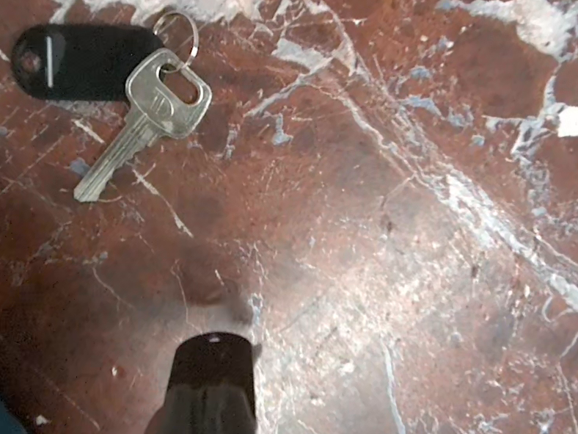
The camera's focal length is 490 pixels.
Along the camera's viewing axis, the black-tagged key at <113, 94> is 14.3 cm out.
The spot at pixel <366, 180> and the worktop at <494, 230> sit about 4.3 cm from each other.
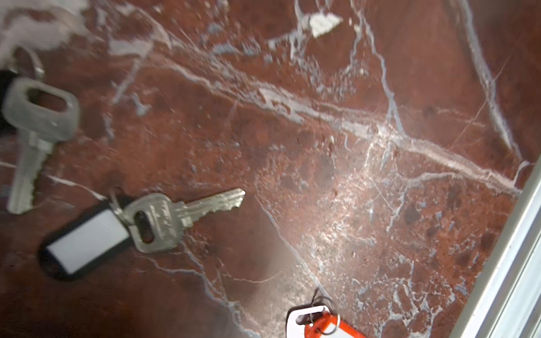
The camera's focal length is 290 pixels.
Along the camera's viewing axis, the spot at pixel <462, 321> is 16.3 cm out.
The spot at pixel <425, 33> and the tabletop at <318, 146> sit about 8.2 cm from each other.
